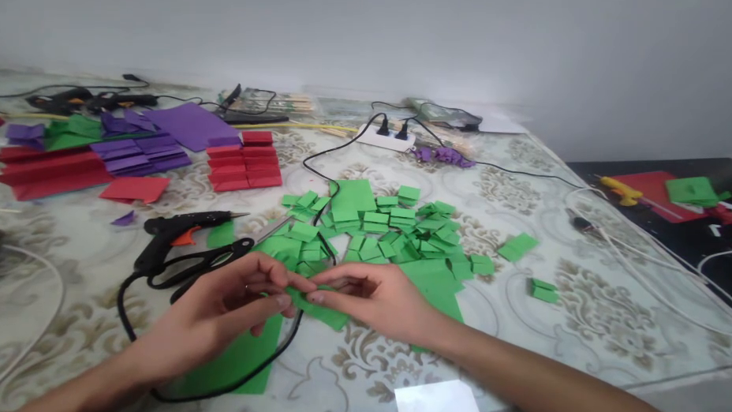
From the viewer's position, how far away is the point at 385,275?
0.250 metres

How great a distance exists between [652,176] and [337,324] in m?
1.117

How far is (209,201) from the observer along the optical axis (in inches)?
15.42

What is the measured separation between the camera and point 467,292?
0.356m

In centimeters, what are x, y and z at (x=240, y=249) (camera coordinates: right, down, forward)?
(-17.0, 7.7, 33.6)

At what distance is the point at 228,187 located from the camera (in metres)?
0.402

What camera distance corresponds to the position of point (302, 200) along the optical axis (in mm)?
400

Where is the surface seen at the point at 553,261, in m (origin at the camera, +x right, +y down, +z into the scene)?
(0.308, 0.120, 0.424)

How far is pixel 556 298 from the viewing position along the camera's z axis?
0.375m

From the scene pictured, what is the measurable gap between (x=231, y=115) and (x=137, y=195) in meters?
0.304

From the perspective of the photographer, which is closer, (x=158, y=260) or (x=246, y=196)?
(x=158, y=260)

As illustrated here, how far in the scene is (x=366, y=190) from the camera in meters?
0.447

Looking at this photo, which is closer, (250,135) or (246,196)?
(246,196)

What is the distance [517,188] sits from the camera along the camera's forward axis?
0.552 metres

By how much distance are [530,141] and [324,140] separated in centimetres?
58.1

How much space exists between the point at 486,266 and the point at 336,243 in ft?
0.754

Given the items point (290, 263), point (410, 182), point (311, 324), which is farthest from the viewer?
point (410, 182)

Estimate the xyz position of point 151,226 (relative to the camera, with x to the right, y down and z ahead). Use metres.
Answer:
(-0.279, 0.036, 0.320)

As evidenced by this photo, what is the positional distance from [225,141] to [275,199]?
174mm

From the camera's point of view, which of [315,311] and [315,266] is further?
[315,266]

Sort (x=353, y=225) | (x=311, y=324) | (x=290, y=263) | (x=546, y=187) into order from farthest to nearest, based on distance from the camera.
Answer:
1. (x=546, y=187)
2. (x=353, y=225)
3. (x=290, y=263)
4. (x=311, y=324)

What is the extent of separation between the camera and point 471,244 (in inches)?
16.54

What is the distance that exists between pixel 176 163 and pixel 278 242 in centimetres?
27.2
